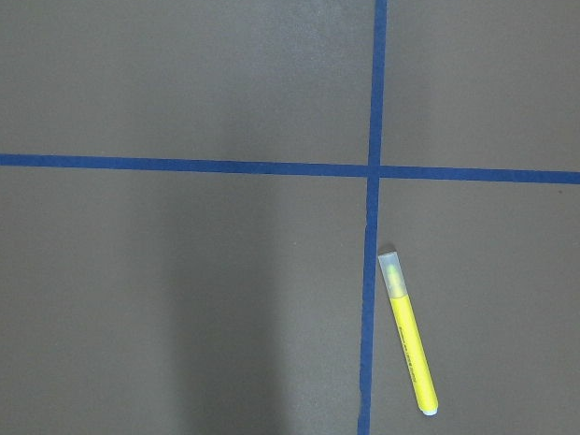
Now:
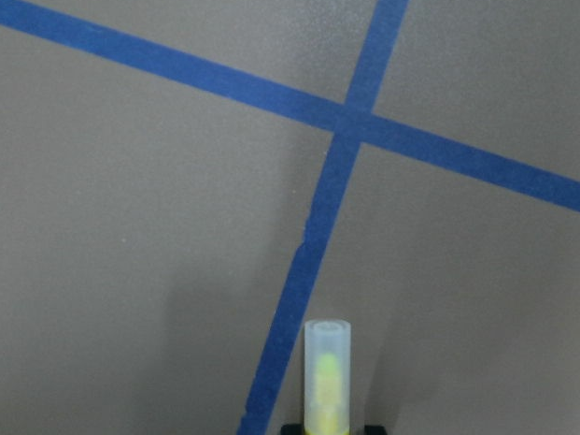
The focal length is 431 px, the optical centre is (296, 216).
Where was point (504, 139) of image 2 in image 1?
[437, 160]
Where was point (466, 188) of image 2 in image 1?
[428, 184]
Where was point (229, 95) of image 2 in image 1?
[321, 174]
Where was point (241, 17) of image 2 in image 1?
[318, 143]
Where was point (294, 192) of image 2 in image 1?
[358, 205]
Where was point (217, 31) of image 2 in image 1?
[310, 151]
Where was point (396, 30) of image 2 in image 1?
[380, 130]
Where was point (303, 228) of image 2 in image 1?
[365, 219]
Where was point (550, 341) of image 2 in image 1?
[484, 238]
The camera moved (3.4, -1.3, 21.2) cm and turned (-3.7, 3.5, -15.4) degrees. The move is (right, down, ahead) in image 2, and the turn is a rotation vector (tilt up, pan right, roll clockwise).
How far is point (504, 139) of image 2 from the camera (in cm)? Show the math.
Match in image 1: (437, 160)
Lens distortion: small
With the camera's turn undone = (437, 160) rotated by (3.7, -3.5, 15.4) degrees = (423, 169)
Shift in x = 423 - 504 = -81 px
Pixels from centre = 423 - 296 = 127 px
Depth = (focal length · move right - pixels from centre · move ahead) / shift = (431 · 3.4 - 127 · 21.2) / (-81) = (1465.4 - 2692.4) / (-81) = -1227 / (-81) = 15.1 cm
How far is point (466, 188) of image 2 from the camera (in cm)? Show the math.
Match in image 1: (428, 184)
Lens distortion: small
With the camera's turn undone = (428, 184) rotated by (3.7, -3.5, 15.4) degrees = (408, 189)
Shift in x = 408 - 466 = -58 px
Pixels from centre = 408 - 296 = 112 px
Depth = (focal length · move right - pixels from centre · move ahead) / shift = (431 · 3.4 - 112 · 21.2) / (-58) = (1465.4 - 2374.4) / (-58) = -909 / (-58) = 15.7 cm
